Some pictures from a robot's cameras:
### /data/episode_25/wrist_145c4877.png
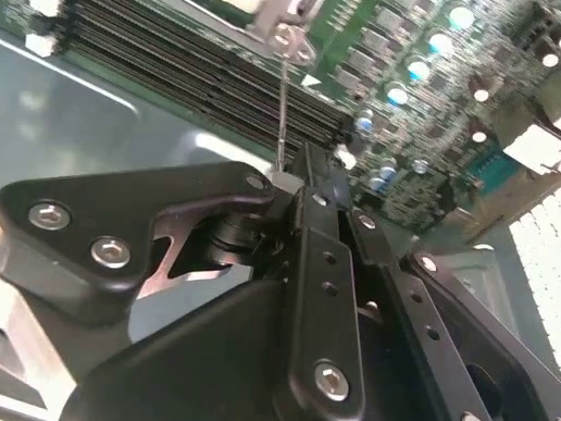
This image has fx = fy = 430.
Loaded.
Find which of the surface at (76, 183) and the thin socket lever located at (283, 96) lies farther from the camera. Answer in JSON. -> {"estimate": "thin socket lever located at (283, 96)"}
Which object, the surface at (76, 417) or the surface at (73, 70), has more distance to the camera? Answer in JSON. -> {"estimate": "surface at (73, 70)"}
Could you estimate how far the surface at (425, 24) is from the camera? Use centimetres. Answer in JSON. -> {"estimate_cm": 17.7}
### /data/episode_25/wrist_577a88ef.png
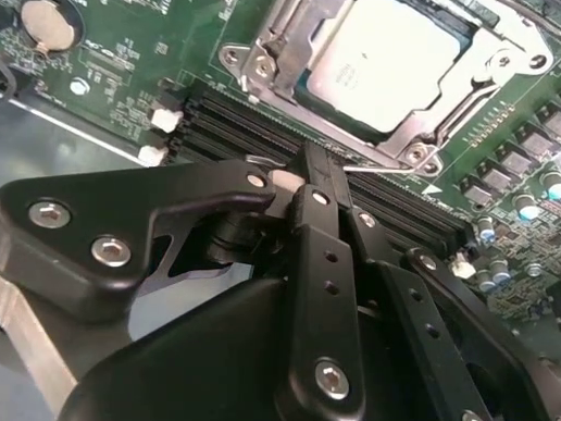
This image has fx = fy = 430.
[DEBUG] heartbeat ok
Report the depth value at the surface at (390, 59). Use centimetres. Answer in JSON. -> {"estimate_cm": 14.6}
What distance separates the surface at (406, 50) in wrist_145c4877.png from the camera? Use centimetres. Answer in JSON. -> {"estimate_cm": 18.6}
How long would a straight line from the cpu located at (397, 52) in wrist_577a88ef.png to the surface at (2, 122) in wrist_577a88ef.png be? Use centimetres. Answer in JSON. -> {"estimate_cm": 16.0}
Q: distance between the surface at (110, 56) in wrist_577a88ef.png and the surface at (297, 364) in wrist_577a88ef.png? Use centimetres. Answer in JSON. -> {"estimate_cm": 15.5}
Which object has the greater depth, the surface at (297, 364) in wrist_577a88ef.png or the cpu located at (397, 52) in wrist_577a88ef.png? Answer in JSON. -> {"estimate": "cpu located at (397, 52) in wrist_577a88ef.png"}
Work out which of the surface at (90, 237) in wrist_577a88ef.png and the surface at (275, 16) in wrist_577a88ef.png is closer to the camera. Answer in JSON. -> {"estimate": "surface at (90, 237) in wrist_577a88ef.png"}
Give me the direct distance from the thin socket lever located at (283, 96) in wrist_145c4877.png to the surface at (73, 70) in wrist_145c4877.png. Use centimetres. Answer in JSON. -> {"estimate_cm": 10.6}
